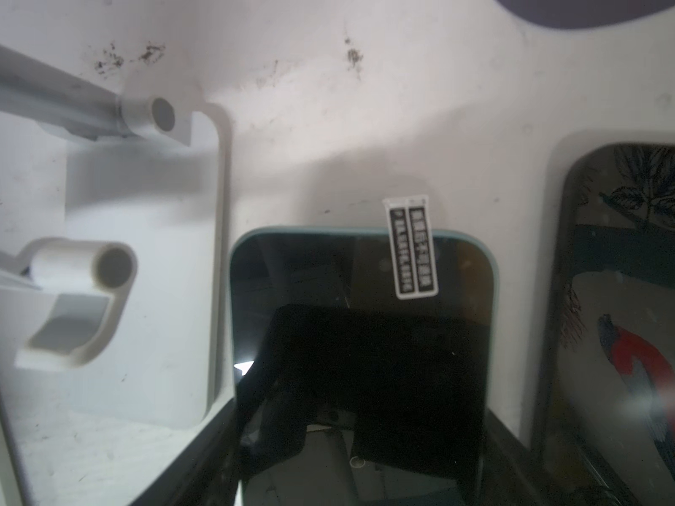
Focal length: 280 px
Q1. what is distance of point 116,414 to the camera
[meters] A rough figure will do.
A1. 0.12

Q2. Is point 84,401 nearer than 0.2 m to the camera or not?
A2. Yes

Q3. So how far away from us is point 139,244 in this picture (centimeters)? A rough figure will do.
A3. 12

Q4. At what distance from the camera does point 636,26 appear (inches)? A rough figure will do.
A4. 3

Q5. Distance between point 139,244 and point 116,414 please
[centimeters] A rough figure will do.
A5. 6

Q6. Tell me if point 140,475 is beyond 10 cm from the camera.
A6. Yes

